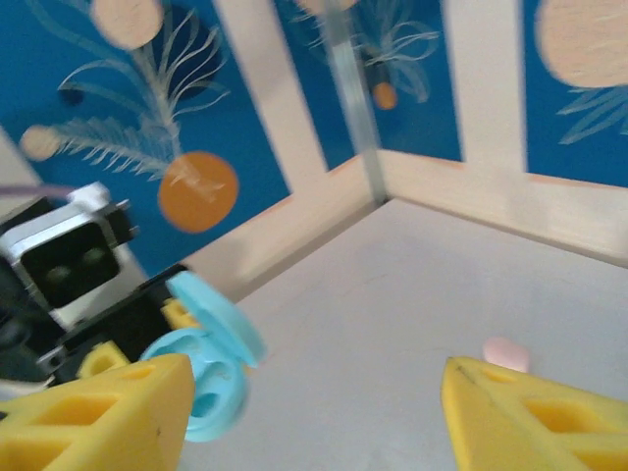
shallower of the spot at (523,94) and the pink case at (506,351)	the pink case at (506,351)
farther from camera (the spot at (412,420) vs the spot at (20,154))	the spot at (20,154)
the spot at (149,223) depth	74 centimetres
